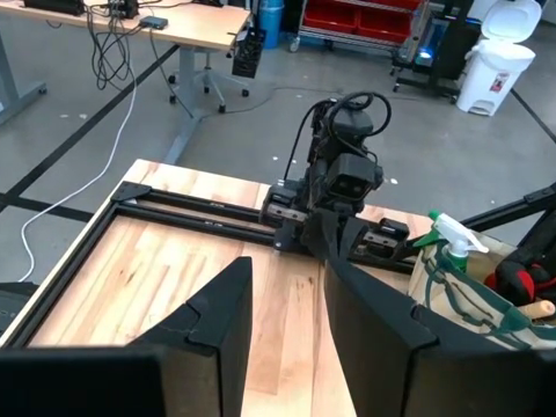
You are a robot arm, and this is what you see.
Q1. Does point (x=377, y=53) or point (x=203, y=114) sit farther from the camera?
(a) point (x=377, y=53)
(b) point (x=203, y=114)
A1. (a) point (x=377, y=53)

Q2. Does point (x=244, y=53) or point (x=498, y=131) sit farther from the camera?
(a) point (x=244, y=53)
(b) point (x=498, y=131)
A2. (b) point (x=498, y=131)

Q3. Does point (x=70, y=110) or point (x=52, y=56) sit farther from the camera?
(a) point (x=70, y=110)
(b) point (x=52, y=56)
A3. (b) point (x=52, y=56)

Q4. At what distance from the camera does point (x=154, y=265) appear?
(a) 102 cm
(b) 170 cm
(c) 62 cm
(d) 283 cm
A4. (c) 62 cm

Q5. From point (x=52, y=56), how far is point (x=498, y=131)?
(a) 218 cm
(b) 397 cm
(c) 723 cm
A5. (b) 397 cm

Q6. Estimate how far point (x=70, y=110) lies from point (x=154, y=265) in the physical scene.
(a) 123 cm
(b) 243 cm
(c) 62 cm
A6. (b) 243 cm

